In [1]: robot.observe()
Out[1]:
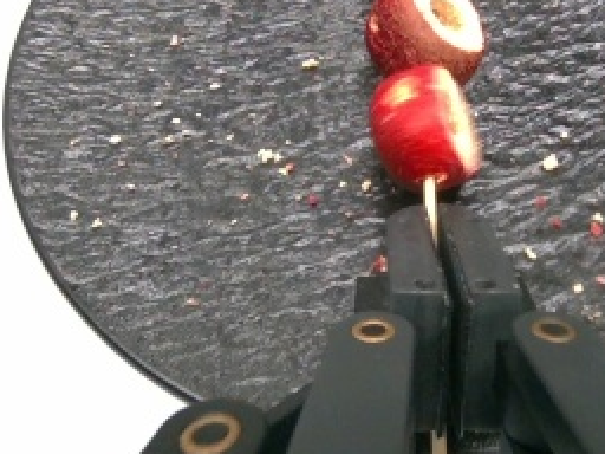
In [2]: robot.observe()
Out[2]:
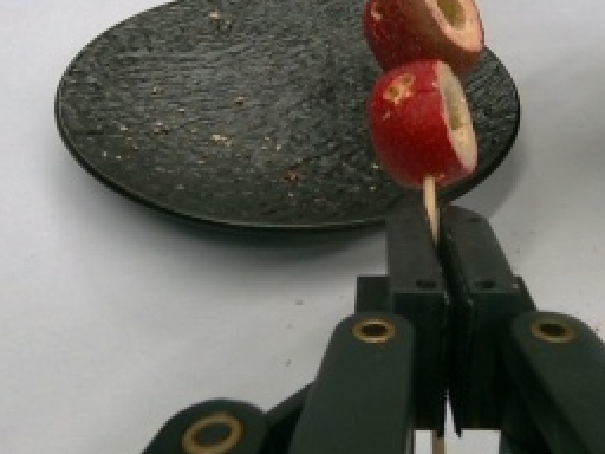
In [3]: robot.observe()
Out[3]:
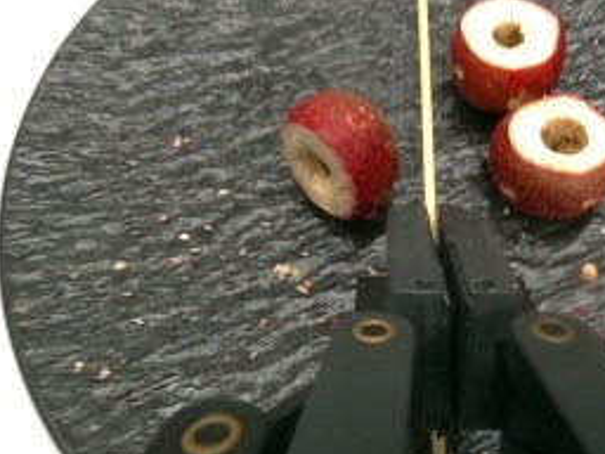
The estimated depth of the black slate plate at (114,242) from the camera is 128 mm.
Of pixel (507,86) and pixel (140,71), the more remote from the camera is pixel (140,71).
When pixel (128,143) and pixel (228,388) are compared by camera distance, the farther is pixel (128,143).
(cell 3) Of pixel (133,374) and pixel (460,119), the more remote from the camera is pixel (460,119).
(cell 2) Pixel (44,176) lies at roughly 232 mm from the camera.
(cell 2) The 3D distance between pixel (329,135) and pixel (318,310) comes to 89 mm.
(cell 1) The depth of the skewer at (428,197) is 101 mm.
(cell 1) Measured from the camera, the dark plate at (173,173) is 133 mm away.
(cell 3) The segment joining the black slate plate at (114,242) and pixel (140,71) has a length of 50 mm.
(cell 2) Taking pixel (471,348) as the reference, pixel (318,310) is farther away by 105 mm.
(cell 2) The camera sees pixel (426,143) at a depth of 108 mm.
